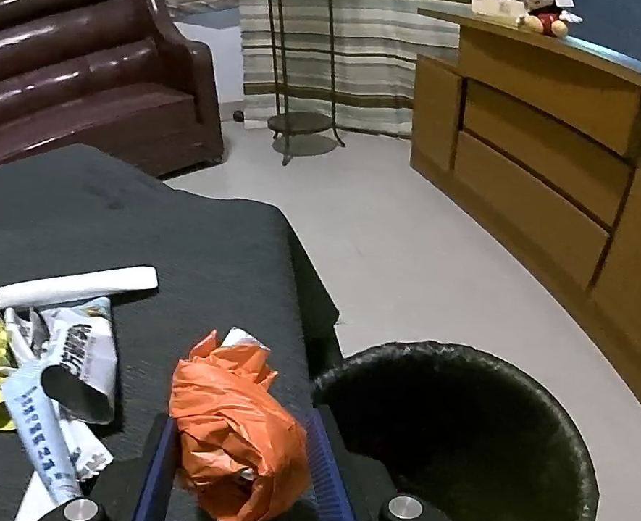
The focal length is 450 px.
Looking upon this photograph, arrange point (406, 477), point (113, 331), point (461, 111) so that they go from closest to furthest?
1. point (113, 331)
2. point (406, 477)
3. point (461, 111)

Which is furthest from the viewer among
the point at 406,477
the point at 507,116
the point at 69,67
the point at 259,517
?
the point at 69,67

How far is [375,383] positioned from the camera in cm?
34.4

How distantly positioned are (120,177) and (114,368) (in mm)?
320

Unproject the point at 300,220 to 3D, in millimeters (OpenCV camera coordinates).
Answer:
(-62, -130, 1454)

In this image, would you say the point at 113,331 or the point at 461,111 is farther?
the point at 461,111

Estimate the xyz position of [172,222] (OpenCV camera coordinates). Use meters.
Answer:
(-0.100, -0.027, 0.294)

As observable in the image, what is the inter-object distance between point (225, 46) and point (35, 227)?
2.083m

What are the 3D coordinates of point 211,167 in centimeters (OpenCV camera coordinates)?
(-44.5, -39.4, 179.5)

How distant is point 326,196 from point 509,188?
64.8 cm

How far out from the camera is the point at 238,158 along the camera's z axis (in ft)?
6.159

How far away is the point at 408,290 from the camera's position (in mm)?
1176

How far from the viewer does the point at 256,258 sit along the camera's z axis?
26.1 centimetres

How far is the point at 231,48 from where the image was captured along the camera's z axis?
6.796ft

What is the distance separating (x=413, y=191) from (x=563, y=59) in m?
0.833

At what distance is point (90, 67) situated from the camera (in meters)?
1.669

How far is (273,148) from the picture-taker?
6.439 ft

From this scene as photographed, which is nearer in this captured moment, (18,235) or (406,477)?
(18,235)

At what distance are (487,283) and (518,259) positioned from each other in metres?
0.170

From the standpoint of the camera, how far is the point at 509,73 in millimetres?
1073

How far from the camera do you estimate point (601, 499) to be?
0.664 m

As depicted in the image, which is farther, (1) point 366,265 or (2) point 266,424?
(1) point 366,265

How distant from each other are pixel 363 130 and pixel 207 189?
0.844 metres
